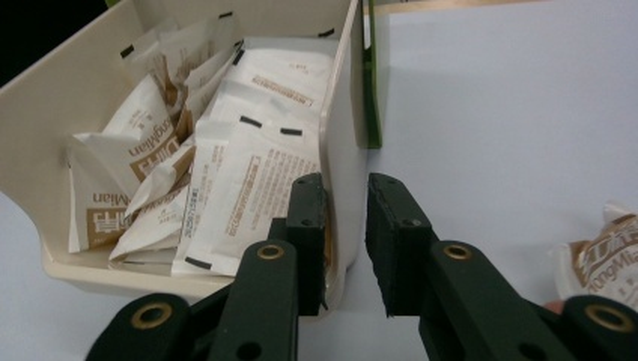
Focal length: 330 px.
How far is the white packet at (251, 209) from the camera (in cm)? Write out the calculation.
Actual size ≈ 6.8 cm
Endpoints: (227, 273), (283, 129)
Apparent size = √((283 - 227)² + (273 - 129)²) = 155 px
Depth = focal length · actual size / apparent size = 330 · 6.8 / 155 = 14.5 cm
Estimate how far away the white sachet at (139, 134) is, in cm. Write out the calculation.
Actual size ≈ 4.4 cm
Endpoints: (103, 166), (166, 112)
Apparent size = √((166 - 103)² + (166 - 112)²) = 83 px
Depth = focal length · actual size / apparent size = 330 · 4.4 / 83 = 17.5 cm
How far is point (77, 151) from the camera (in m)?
0.150
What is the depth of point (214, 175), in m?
0.143
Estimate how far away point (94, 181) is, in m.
0.158
